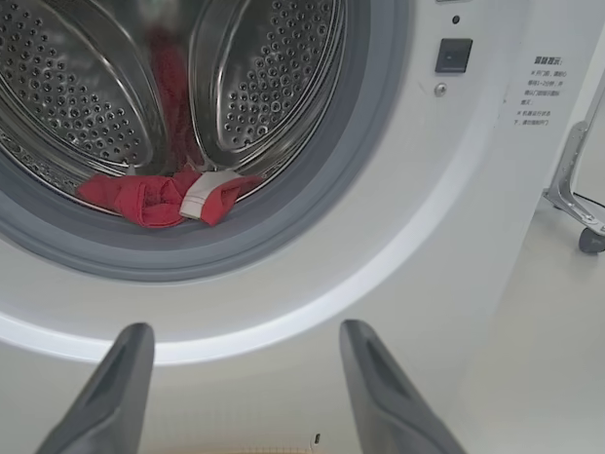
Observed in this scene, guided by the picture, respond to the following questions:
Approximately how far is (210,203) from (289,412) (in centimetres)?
21.1

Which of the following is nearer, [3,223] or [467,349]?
[3,223]

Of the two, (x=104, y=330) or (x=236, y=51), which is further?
(x=236, y=51)

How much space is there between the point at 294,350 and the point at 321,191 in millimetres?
134

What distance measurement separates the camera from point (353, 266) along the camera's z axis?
0.364 m

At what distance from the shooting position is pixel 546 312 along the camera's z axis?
953mm

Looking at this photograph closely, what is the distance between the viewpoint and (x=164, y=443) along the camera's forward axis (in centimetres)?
42.3

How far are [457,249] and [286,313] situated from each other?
0.439ft

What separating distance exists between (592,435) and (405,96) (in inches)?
25.84

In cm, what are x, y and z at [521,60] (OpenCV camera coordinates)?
(12.5, -9.5, 30.1)

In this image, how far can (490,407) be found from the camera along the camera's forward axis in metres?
0.697

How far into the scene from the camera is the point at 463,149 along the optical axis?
32.6cm

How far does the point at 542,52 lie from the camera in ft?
0.980

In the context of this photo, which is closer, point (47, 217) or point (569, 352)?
point (47, 217)

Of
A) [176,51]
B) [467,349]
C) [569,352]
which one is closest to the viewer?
[467,349]

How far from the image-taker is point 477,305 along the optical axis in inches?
15.50

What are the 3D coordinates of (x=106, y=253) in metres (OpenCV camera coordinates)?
(-0.136, 0.018, 0.320)

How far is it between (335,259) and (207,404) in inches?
6.93

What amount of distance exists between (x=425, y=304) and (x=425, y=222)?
0.072 metres

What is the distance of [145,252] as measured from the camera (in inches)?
12.79

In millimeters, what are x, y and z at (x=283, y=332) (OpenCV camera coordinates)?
(-14, 84, 372)

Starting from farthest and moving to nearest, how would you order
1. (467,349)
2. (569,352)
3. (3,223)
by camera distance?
(569,352) > (467,349) > (3,223)

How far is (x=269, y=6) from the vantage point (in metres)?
0.578
